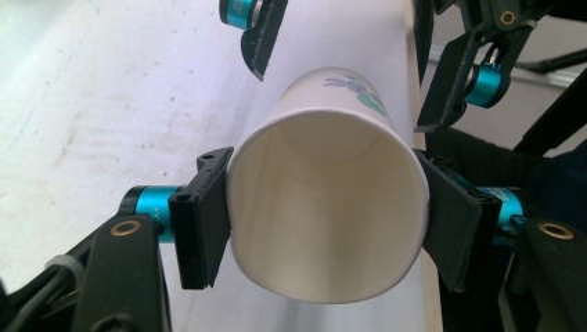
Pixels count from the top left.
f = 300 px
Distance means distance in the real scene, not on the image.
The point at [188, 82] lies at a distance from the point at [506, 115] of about 97.5 centimetres.
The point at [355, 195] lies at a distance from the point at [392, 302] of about 9.7 centimetres.
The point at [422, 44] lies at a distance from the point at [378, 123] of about 25.8 centimetres.
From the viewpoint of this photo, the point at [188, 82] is 25.6 centimetres away.
